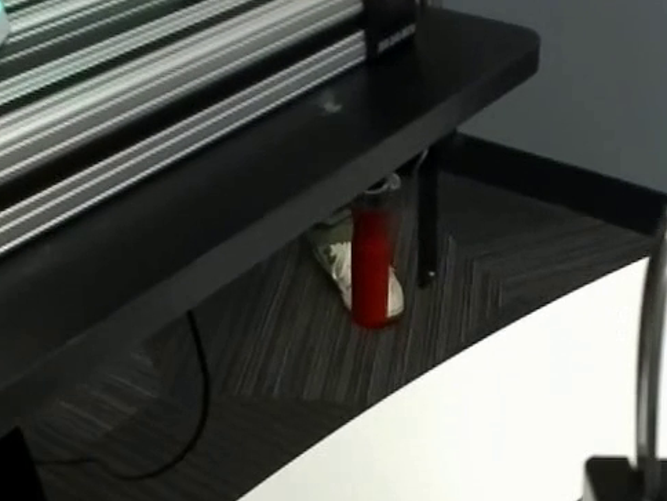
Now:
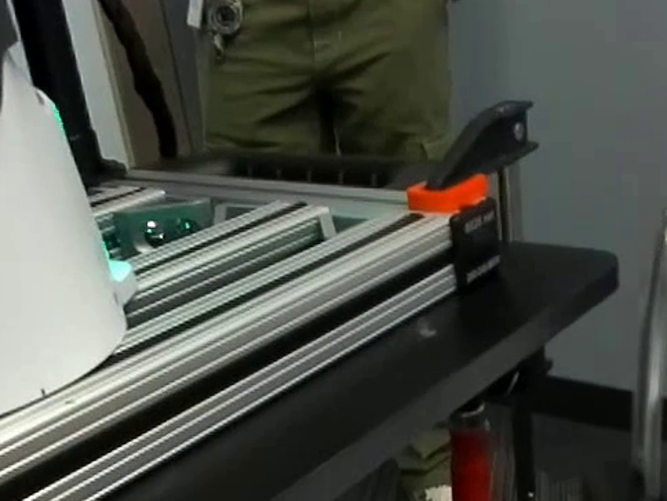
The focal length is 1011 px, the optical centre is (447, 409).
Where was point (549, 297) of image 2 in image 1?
[465, 77]
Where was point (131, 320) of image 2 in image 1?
[2, 70]
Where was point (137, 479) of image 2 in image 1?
[7, 254]
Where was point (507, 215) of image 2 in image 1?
out of view
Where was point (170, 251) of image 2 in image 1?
out of view
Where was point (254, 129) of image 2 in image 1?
out of view
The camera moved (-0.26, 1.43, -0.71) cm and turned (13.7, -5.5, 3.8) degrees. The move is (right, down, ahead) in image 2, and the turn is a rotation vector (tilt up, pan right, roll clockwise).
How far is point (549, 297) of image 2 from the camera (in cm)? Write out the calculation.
In image 1: (465, 77)
Lens distortion: small
Corrected for the turn = (465, 77) rotated by (-13.7, 5.5, -3.8) degrees = (546, 325)
Shift in y = 325 - 297 = 28 px
Pixels from centre = 325 - 409 = -84 px
Depth = (focal length × move down - pixels from centre × move ahead) / shift = (1011 × 1.43 - (-84) × (-0.71)) / 28 = (1445.73 - 59.64) / 28 = 1386.09 / 28 = 49.5 cm
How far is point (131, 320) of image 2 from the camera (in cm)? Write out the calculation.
In image 1: (2, 70)
Lens distortion: small
Corrected for the turn = (2, 70) rotated by (-13.7, 5.5, -3.8) degrees = (119, 355)
Shift in y = 355 - 320 = 35 px
Pixels from centre = 355 - 409 = -54 px
Depth = (focal length × move down - pixels from centre × move ahead) / shift = (1011 × 1.43 - (-54) × (-0.71)) / 35 = (1445.73 - 38.34) / 35 = 1407.39 / 35 = 40.2 cm
